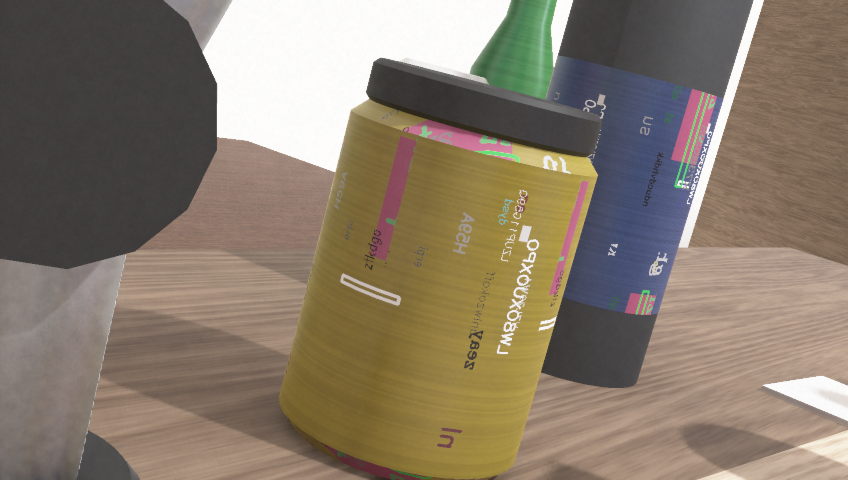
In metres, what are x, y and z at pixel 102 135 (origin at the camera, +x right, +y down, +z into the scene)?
(-0.056, -0.018, 0.191)

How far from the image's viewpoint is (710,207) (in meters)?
5.724

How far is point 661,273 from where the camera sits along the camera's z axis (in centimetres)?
55.4

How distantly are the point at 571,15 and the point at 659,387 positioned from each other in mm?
202

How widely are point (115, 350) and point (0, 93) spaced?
0.249 m

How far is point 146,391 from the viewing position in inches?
15.13

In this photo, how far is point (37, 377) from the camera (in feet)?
0.678

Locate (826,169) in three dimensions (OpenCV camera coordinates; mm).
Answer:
(1847, -324, 4997)

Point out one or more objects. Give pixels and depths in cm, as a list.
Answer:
- jar [438,275]: 34.6 cm

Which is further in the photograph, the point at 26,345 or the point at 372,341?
the point at 372,341

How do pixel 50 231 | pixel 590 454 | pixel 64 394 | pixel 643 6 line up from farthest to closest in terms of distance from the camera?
pixel 643 6 → pixel 590 454 → pixel 64 394 → pixel 50 231

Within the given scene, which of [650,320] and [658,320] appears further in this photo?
[658,320]

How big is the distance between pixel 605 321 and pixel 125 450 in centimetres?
28.0

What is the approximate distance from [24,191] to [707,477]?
1.120 ft

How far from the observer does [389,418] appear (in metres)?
0.354

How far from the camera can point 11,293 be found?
0.200 meters

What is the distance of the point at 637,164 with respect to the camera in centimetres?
52.9

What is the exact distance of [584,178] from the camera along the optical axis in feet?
1.182
